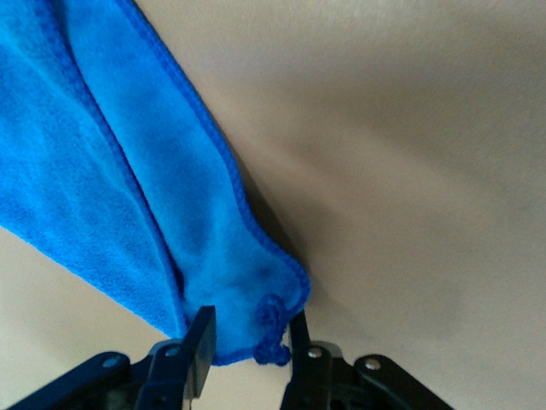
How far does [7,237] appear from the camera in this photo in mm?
226

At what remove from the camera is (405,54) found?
0.09 m

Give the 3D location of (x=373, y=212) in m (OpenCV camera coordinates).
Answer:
(0.036, 0.002, 0.120)

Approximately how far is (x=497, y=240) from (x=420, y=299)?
0.04 m

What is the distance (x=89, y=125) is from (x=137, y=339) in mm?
155

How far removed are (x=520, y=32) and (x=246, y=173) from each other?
0.307 feet

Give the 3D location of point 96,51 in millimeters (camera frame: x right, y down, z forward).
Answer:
(-65, -57, 120)

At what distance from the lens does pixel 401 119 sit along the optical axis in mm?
102

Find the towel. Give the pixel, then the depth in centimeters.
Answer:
(171,196), 14.1 centimeters

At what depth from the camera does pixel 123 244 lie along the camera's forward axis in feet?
0.56

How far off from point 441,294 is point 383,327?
0.101 feet

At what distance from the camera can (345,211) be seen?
0.12 meters

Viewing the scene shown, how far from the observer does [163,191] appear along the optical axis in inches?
5.54

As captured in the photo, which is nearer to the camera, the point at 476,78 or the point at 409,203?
the point at 476,78

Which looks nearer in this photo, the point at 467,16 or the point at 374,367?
the point at 467,16

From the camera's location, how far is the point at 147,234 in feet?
0.53

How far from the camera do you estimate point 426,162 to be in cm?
10.5

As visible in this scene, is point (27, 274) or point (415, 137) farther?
point (27, 274)
